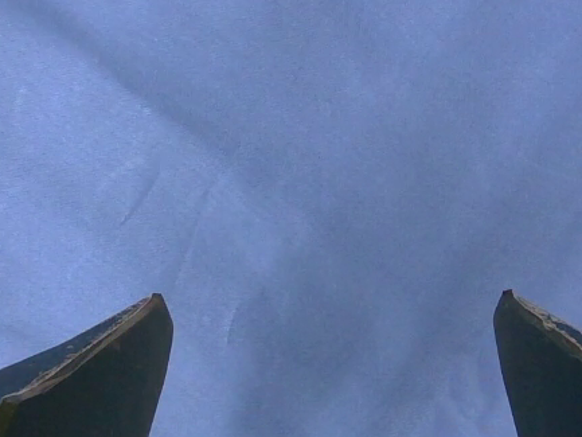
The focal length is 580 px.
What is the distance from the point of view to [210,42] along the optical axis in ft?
0.698

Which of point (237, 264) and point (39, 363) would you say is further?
point (237, 264)

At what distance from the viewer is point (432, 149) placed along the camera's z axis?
0.219 meters

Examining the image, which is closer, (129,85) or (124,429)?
(124,429)

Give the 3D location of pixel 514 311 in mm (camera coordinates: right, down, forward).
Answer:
(52, 22, 130)

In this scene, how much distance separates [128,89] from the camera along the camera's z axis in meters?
0.211

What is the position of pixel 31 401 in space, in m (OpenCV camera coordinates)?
(-0.037, 0.026, 0.084)

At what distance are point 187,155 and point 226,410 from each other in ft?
0.311

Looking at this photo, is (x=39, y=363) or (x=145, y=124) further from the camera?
(x=145, y=124)

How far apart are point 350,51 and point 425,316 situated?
104 mm

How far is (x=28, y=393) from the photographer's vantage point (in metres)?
0.087

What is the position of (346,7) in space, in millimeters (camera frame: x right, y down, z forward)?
(21, -77, 216)

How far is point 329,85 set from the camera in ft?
0.708

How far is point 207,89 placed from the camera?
0.699ft

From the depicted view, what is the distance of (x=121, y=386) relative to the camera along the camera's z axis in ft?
0.385

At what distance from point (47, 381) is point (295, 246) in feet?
0.430

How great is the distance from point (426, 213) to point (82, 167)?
0.126m

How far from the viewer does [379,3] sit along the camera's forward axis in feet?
0.711

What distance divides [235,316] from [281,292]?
0.062 ft

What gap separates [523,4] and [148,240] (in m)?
0.167

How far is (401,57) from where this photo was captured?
218 millimetres
